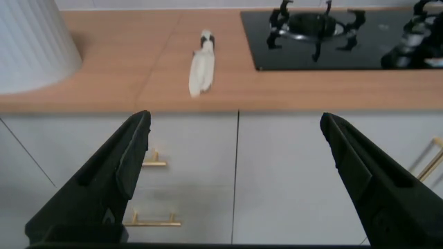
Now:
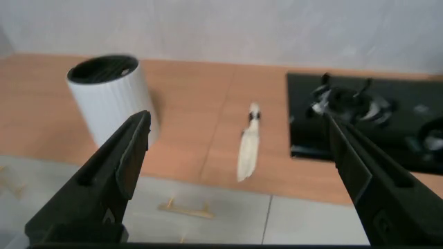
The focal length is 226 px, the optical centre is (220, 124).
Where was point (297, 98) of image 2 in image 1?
[256, 27]
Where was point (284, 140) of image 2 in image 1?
[245, 57]
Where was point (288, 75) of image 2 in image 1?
[241, 12]
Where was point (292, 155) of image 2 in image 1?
[257, 69]
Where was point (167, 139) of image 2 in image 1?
[91, 71]
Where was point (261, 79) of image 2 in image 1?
[213, 18]
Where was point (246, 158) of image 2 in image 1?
[200, 72]
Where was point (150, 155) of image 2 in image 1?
[65, 88]
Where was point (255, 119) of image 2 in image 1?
[208, 41]
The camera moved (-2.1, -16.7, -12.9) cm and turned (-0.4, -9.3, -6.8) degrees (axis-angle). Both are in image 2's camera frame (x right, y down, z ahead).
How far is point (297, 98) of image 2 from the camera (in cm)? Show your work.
Same point in image 1: (256, 27)
Lens distortion: small
Corrected for the turn = (256, 27) rotated by (0.4, 9.3, 6.8) degrees = (307, 28)
Shift in y = 28 - 98 = -70 px
Pixels from centre = 28 - 124 = -96 px
Depth = (focal length * move down - pixels from centre * move ahead) / shift = (226 * (-16.7) - (-96) * (-12.9)) / (-70) = (-3774.2 - 1238.4) / (-70) = -5012.6 / (-70) = 71.6 cm
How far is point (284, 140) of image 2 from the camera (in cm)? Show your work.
Same point in image 1: (245, 57)
Lens distortion: small
Corrected for the turn = (245, 57) rotated by (0.4, 9.3, 6.8) degrees = (291, 59)
Shift in y = 59 - 140 = -81 px
Pixels from centre = 59 - 124 = -65 px
Depth = (focal length * move down - pixels from centre * move ahead) / shift = (226 * (-16.7) - (-65) * (-12.9)) / (-81) = (-3774.2 - 838.5) / (-81) = -4612.7 / (-81) = 56.9 cm
